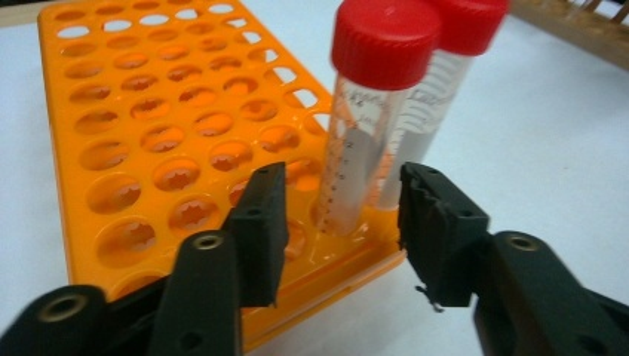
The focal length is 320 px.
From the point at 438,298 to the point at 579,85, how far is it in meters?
0.32

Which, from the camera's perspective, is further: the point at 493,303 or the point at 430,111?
the point at 430,111

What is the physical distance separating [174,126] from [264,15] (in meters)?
0.23

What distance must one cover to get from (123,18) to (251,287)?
211mm

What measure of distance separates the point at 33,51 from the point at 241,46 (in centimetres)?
19.1

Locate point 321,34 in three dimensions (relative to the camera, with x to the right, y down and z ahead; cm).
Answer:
(0.7, -13.7, 30.7)

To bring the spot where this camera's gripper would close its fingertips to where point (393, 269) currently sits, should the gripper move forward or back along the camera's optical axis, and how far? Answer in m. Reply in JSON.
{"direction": "forward", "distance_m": 0.046}

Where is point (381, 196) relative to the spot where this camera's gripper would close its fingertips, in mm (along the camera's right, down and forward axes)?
(14, 0, 4)

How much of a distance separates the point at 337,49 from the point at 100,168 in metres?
0.11

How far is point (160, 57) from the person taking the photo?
0.593 feet

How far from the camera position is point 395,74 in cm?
6.1

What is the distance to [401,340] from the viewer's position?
0.14 meters

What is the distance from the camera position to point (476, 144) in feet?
0.73

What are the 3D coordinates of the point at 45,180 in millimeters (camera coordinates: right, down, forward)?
(-149, 1, 177)

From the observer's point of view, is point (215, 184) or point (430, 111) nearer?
point (430, 111)

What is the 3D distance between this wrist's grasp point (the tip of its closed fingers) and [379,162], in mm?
27

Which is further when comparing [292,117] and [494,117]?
[494,117]

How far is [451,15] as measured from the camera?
0.07 metres

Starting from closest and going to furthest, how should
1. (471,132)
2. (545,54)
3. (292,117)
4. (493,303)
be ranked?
(493,303) < (292,117) < (471,132) < (545,54)

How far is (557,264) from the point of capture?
0.06 meters

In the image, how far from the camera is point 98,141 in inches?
5.24

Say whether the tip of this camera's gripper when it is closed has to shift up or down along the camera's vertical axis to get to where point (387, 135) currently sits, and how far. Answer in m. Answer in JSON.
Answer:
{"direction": "up", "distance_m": 0.017}

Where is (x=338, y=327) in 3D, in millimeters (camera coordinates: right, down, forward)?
(11, 65, 139)

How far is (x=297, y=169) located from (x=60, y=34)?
172 mm

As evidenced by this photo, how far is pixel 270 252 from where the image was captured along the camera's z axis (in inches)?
2.88

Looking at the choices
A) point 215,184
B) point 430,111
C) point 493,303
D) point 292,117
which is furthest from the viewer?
point 292,117

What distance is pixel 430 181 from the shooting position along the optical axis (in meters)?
0.08
